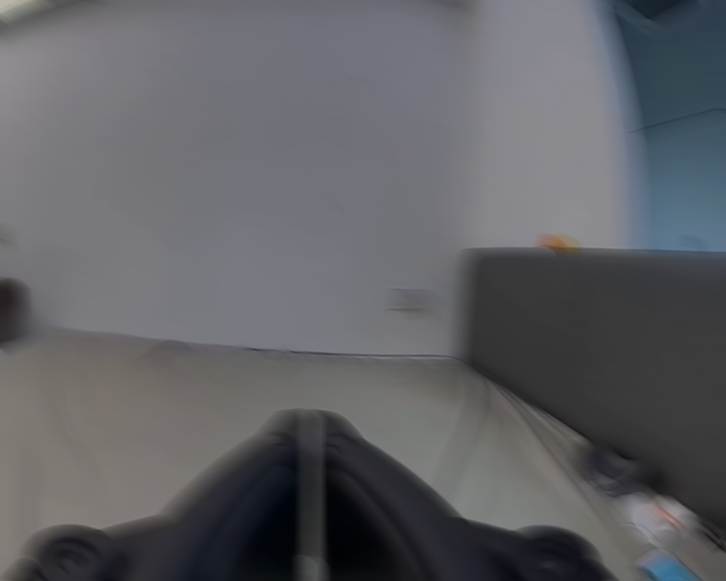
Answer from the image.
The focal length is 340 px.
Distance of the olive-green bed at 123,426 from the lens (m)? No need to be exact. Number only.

0.7

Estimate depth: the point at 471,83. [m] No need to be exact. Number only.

1.5

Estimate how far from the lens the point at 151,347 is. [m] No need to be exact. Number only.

1.2

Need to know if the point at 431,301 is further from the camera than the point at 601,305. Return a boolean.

true

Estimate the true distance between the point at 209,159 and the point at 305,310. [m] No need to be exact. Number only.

0.8

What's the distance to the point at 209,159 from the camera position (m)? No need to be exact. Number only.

1.3

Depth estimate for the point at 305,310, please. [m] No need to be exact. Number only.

1.5

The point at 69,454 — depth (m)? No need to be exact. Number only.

0.5

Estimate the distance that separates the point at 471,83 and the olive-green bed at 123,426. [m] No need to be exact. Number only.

2.0

